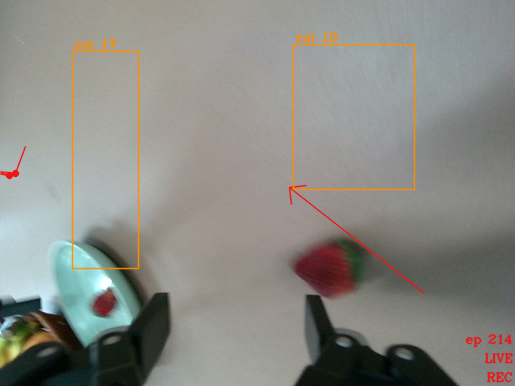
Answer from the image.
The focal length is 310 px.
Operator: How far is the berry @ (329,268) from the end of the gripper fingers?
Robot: around 6.1 cm
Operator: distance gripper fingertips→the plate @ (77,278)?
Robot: around 39.4 cm
